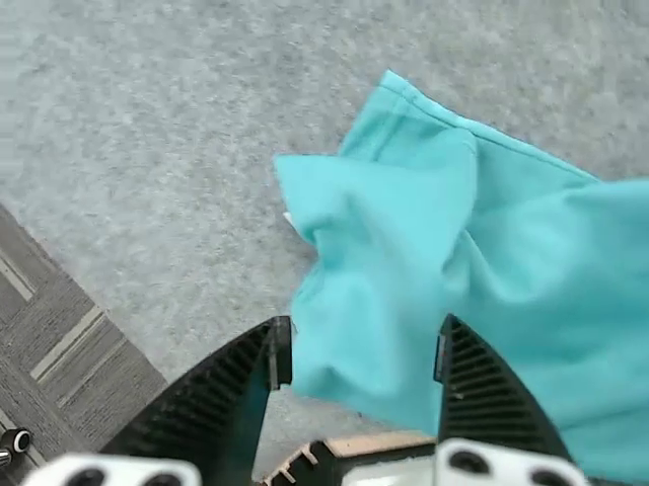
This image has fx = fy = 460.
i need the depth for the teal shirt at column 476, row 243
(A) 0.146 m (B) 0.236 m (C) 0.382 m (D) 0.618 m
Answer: B
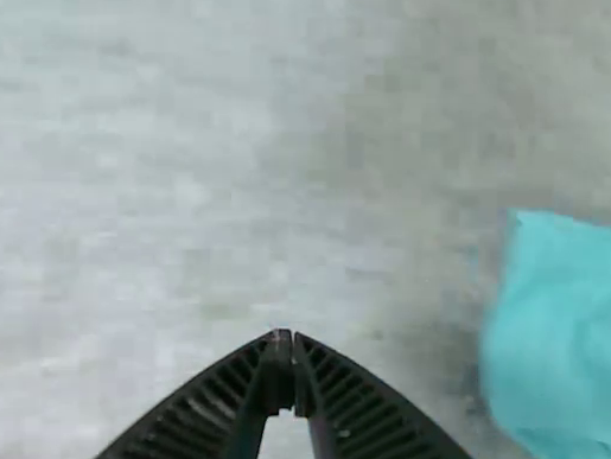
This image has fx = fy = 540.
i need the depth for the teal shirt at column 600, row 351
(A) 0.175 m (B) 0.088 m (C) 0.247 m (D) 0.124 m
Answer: A
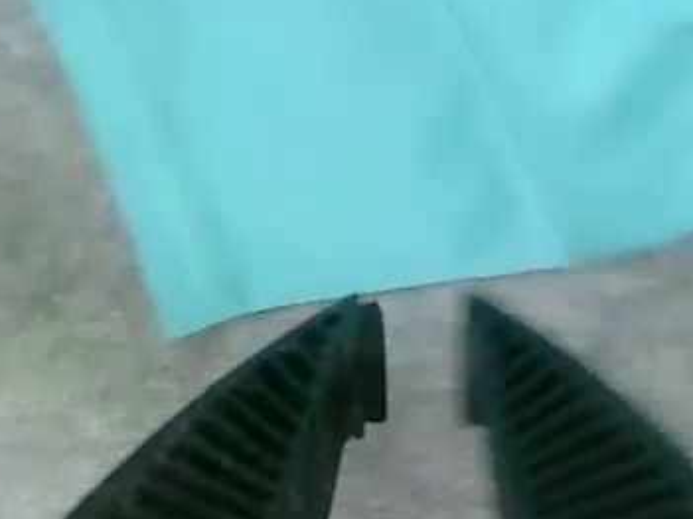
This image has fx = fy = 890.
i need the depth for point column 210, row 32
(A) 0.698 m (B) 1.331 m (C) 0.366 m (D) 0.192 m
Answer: D
